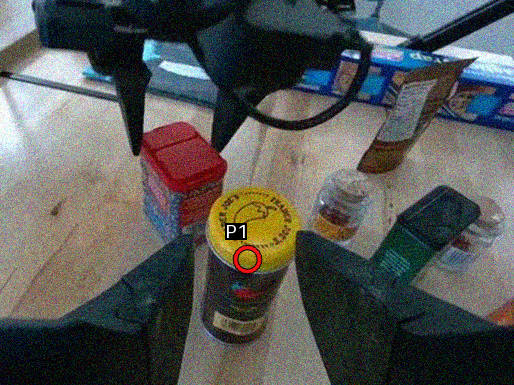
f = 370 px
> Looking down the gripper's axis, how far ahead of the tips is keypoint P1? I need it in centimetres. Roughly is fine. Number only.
6
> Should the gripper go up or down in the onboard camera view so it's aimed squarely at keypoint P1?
down
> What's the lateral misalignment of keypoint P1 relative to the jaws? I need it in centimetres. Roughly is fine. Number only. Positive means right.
+1
